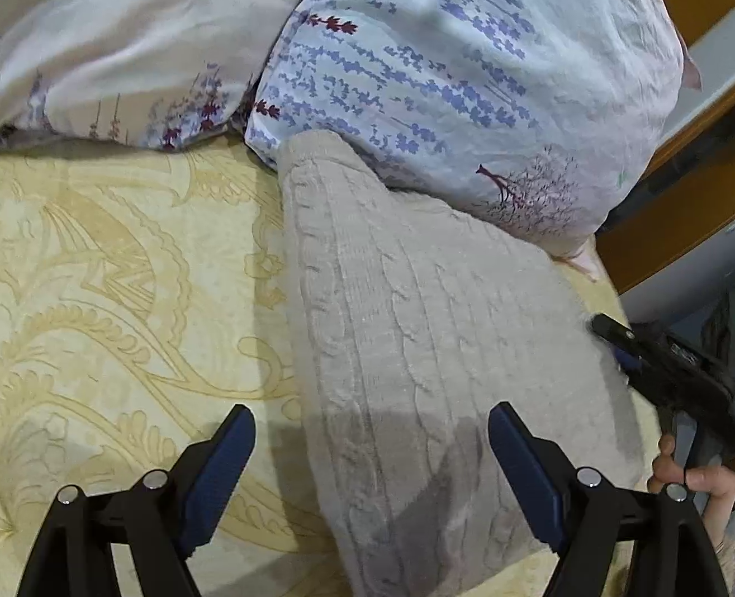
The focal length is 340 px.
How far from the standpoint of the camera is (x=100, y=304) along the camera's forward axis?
0.119 meters

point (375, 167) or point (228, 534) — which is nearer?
point (228, 534)

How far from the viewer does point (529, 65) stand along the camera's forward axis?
167 millimetres

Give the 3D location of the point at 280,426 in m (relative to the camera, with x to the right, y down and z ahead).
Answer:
(-0.037, 0.054, 0.136)

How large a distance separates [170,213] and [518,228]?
27.6cm

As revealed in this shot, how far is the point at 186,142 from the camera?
178 millimetres

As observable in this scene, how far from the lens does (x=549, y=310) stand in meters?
0.216

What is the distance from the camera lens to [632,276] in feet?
4.097

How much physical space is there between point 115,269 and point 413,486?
6.14 inches

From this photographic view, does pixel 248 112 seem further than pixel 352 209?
Yes

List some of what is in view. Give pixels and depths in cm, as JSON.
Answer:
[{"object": "beige knit garment", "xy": [430, 346], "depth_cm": 13.0}]

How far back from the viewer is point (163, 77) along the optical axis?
134mm

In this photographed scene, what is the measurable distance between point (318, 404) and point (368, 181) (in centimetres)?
11.6

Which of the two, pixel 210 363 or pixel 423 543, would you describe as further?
pixel 210 363

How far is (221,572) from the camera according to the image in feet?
0.300

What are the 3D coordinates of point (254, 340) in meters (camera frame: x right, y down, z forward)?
(-0.051, 0.018, 0.150)

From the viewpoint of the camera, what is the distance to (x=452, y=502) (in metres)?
0.103

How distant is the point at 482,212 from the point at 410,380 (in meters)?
0.199
